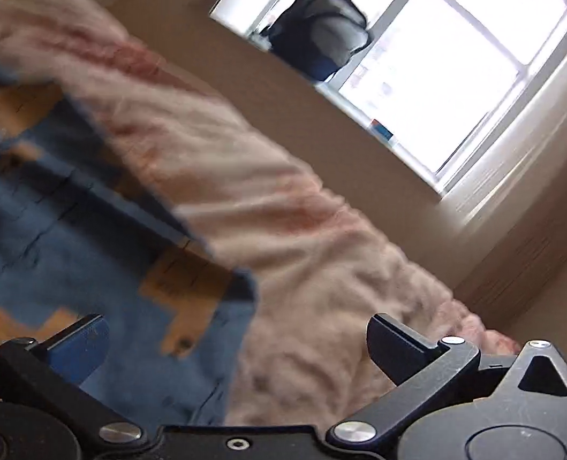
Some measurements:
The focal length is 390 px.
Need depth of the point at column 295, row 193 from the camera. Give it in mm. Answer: Roughly 404 mm
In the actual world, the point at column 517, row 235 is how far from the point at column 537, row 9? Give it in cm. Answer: Roughly 157.8 cm
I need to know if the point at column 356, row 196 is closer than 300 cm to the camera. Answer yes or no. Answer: Yes
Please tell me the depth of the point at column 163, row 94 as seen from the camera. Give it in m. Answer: Roughly 0.378 m
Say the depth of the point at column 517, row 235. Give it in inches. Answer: Roughly 56.9 in
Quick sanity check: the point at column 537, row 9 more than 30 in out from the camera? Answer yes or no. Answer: Yes
